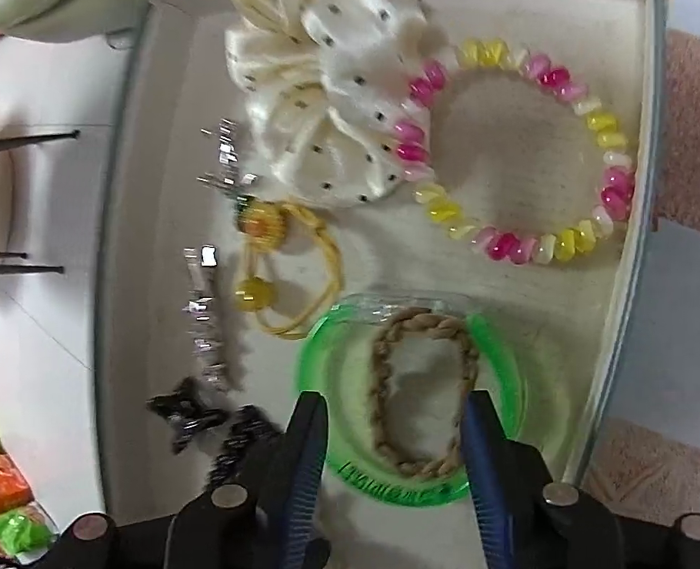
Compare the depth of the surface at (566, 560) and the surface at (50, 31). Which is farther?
The surface at (50, 31).
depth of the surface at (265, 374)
7.4 in.
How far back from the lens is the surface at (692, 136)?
4.4 in.
